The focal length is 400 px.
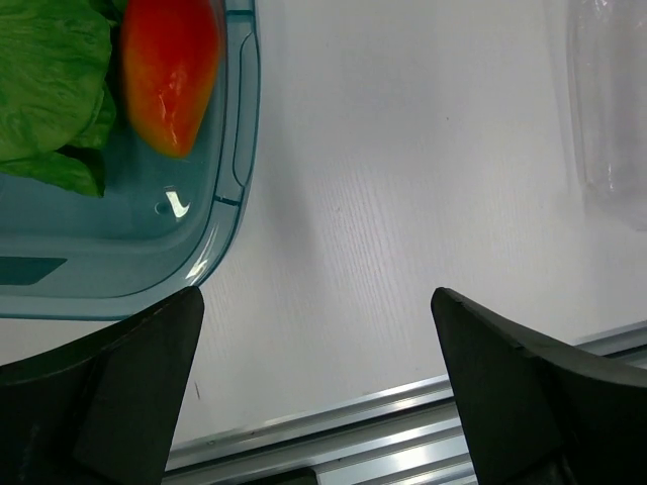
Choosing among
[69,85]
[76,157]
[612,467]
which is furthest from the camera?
[76,157]

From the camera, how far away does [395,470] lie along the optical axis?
0.356m

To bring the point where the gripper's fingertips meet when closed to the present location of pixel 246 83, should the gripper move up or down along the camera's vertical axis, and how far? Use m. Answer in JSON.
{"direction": "up", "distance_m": 0.110}

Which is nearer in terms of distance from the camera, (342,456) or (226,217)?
(226,217)

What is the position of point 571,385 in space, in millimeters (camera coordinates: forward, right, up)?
(68, 43, -24)

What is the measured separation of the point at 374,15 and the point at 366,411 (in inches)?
12.71

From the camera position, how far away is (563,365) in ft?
0.251

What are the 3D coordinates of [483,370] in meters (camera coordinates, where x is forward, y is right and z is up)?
(0.104, 0.042, -0.033)

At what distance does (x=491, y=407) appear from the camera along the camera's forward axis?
0.099m

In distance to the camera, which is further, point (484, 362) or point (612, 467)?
point (484, 362)

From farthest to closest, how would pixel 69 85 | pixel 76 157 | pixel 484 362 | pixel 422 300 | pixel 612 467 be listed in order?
1. pixel 422 300
2. pixel 76 157
3. pixel 69 85
4. pixel 484 362
5. pixel 612 467

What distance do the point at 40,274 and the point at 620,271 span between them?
1.493ft

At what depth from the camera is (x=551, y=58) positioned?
1.024 feet

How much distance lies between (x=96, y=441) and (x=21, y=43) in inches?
8.17

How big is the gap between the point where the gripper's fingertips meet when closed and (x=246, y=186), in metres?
0.103

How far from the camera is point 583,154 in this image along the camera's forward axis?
1.075 feet

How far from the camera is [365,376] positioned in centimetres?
33.8

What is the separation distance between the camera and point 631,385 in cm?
5.7

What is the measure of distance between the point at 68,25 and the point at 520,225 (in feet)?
1.115

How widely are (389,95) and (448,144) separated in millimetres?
61

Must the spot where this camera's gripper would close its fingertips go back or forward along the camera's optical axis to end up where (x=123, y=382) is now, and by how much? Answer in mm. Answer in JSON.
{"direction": "back", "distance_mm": 60}

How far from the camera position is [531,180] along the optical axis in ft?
1.071

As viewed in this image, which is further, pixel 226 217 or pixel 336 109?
pixel 336 109

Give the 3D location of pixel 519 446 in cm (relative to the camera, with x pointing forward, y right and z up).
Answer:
(8.6, 4.3, -4.4)

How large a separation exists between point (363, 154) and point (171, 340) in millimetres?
229

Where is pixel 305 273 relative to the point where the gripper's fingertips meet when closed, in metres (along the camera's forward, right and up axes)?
(0.169, -0.014, -0.003)

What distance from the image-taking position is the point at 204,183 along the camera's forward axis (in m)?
0.296
